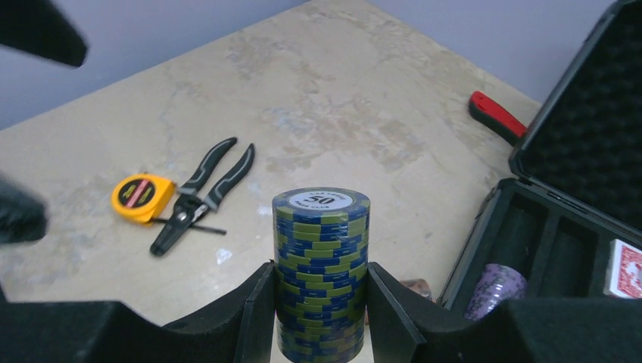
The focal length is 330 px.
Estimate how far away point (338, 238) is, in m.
0.118
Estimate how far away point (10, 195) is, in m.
0.075
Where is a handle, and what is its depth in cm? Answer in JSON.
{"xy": [192, 185], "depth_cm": 39.0}
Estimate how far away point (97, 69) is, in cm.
48.1
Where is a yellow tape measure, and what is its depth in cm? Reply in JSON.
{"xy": [141, 196], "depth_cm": 36.7}
